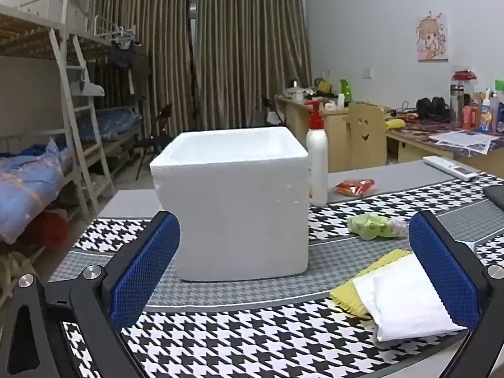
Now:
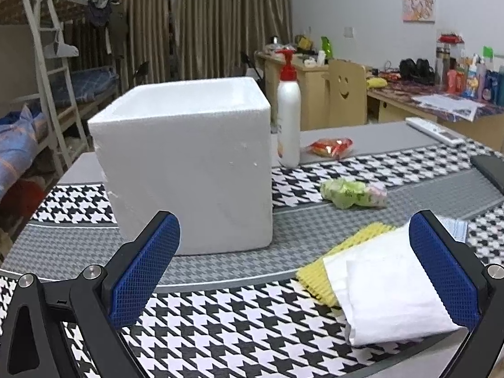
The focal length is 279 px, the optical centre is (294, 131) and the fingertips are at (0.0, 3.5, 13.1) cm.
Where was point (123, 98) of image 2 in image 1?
[174, 144]
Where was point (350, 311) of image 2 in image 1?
[378, 314]
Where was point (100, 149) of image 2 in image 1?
[160, 188]
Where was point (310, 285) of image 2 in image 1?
[342, 301]
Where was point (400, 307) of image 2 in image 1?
[421, 309]
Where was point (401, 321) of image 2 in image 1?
[422, 320]
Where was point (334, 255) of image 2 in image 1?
[361, 277]
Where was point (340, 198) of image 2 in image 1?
[365, 231]
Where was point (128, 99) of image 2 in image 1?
[178, 145]
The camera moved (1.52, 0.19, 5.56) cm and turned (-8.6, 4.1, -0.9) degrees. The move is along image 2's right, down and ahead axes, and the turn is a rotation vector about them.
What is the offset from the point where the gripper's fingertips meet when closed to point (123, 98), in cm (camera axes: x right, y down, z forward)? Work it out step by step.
Match in image 1: (174, 144)
Lens distortion: too large to triangulate
Depth by eye: about 28.3 cm
Right of the camera: about -20.1 cm
Down from the camera: about -3.9 cm
From the fingertips = (right, down, depth) - fingertips = (-20.1, -3.9, 28.3) - (0.0, 3.5, 13.1) = (-20.1, -7.4, 15.2) cm
Between the fingers? no
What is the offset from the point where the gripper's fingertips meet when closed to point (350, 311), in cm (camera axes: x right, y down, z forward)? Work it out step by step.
Match in image 1: (378, 314)
Lens distortion: too large to triangulate
Depth by eye: about 15.7 cm
Right of the camera: about 3.8 cm
Down from the camera: about 12.2 cm
From the fingertips = (right, down, depth) - fingertips = (3.8, 12.2, 15.7) - (0.0, 3.5, 13.1) = (3.8, 8.7, 2.6) cm
Between the fingers? no
